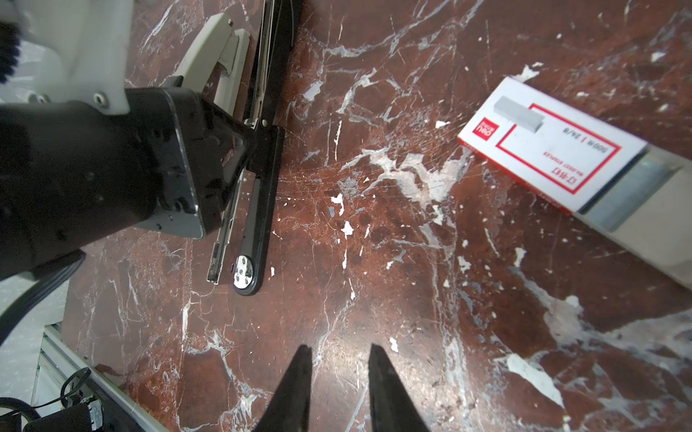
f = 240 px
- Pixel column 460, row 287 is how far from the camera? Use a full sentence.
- Pixel column 460, row 287 sits 14.8 cm from the camera.
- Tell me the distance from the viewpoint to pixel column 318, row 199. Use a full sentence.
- The camera sees pixel column 318, row 199 at a depth of 20.6 cm.
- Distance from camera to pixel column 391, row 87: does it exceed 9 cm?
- Yes.
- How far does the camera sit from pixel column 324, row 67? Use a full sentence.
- The range from the camera to pixel column 324, row 67 is 21.8 cm.
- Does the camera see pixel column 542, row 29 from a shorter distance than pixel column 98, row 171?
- No.
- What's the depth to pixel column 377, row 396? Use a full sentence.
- The camera's distance to pixel column 377, row 396 comes out to 7.4 cm.
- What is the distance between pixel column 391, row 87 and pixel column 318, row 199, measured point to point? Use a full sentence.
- Taking depth into account, pixel column 391, row 87 and pixel column 318, row 199 are 9.9 cm apart.
